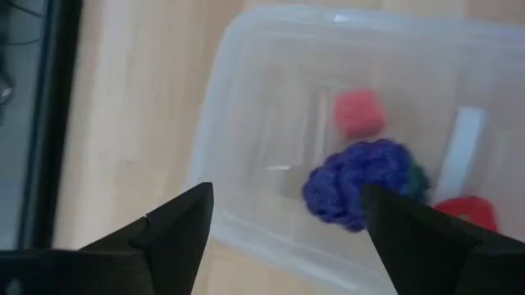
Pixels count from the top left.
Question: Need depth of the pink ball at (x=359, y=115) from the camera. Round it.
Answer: 0.14 m

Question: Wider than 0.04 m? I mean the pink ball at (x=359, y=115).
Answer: no

